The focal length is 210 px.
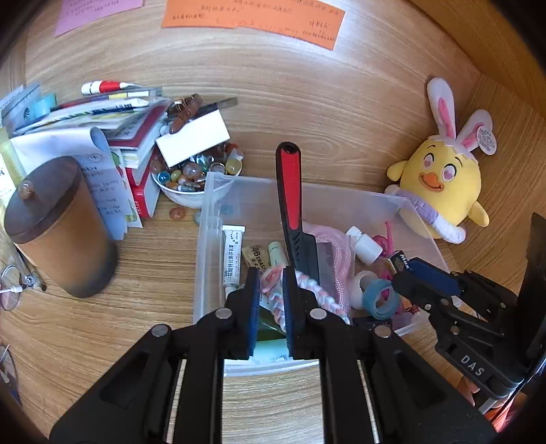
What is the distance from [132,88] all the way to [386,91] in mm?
348

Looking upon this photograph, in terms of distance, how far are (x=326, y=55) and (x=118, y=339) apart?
15.29 inches

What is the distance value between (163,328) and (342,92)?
12.41 inches

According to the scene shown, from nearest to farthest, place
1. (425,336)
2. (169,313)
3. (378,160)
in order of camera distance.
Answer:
(169,313) < (425,336) < (378,160)

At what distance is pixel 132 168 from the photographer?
161mm

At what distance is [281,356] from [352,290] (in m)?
0.110

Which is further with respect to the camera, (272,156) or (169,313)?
(272,156)

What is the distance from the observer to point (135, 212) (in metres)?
0.199

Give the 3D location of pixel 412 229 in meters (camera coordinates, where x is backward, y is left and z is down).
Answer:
(-0.236, -0.186, 0.012)

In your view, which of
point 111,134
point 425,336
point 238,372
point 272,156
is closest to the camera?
point 238,372

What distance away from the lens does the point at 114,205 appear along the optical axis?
0.593ft

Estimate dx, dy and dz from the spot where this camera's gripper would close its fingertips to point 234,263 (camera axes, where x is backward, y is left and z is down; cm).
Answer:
(-6.8, 3.7, 0.7)

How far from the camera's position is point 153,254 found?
0.655 feet

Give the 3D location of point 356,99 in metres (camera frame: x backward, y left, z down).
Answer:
(-0.251, -0.122, -0.177)

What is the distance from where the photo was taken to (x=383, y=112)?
0.269m

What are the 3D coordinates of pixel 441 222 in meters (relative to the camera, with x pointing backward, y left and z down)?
(-0.234, -0.246, 0.002)

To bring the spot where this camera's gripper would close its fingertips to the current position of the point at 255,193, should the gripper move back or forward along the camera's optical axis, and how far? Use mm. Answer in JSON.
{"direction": "forward", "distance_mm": 75}

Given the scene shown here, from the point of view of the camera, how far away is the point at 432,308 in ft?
0.341

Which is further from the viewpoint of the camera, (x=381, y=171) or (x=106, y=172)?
(x=381, y=171)

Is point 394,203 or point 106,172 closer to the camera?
point 106,172

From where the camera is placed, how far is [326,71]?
217mm

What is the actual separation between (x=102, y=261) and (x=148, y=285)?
0.054m

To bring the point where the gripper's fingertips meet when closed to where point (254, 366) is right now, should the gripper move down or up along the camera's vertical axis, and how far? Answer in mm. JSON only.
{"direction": "down", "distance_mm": 45}

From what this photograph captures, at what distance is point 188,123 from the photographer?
178 millimetres

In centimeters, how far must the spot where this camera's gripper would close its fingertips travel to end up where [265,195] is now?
9.9

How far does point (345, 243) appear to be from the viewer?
230 millimetres

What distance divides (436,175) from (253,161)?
29.0 centimetres
